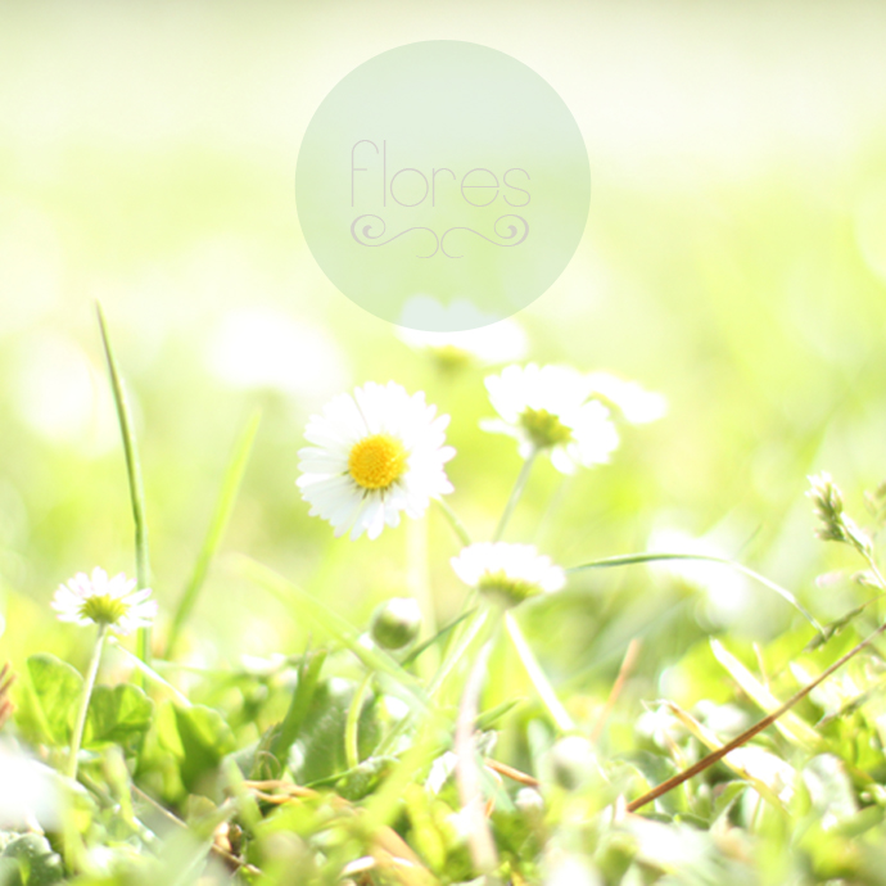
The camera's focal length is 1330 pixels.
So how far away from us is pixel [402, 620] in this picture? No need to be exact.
19 centimeters.

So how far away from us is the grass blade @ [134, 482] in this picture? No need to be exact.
19 centimeters.

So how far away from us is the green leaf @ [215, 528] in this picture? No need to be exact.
22 centimeters.

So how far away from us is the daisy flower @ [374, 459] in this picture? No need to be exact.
19 centimeters.

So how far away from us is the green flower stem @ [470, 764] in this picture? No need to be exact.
17 centimeters.

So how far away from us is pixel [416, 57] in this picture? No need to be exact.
25 centimeters.

